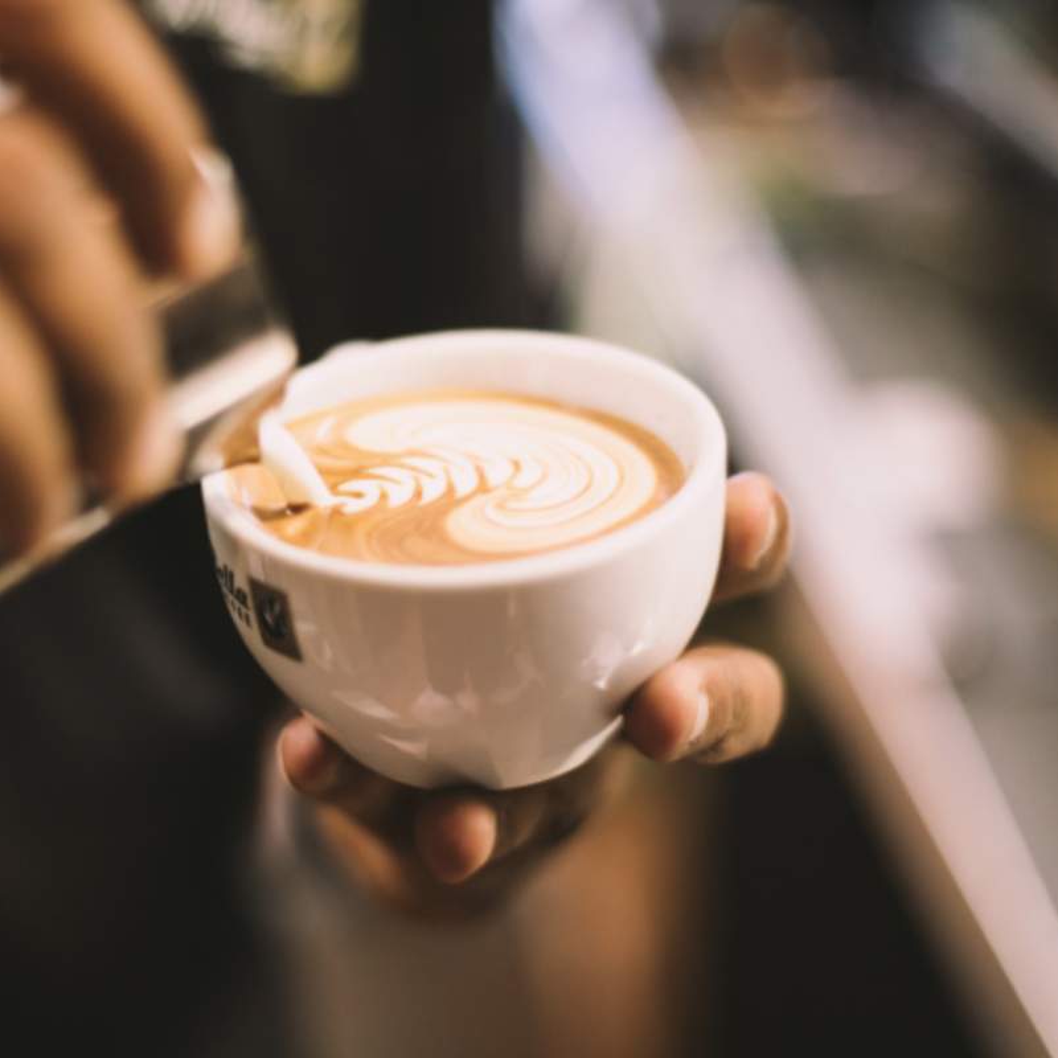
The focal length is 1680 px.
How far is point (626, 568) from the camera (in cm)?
29.7
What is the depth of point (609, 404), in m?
0.37
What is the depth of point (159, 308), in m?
0.28
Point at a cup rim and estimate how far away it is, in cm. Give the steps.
Pixel: (524, 562)
Endpoints: (253, 548), (720, 429)
Span in the image = sqrt((720 - 253)^2 + (548 - 429)^2) = 482 px
Real span ≈ 8.6 cm
Distance = focal length * real span / span in the image = 1680 * 8.6 / 482 = 30.0 cm
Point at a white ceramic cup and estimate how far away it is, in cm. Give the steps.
Pixel: (484, 620)
Endpoints: (290, 697), (722, 435)
Span in the image = sqrt((722 - 290)^2 + (697 - 435)^2) = 505 px
Real span ≈ 9.3 cm
Distance = focal length * real span / span in the image = 1680 * 9.3 / 505 = 30.9 cm
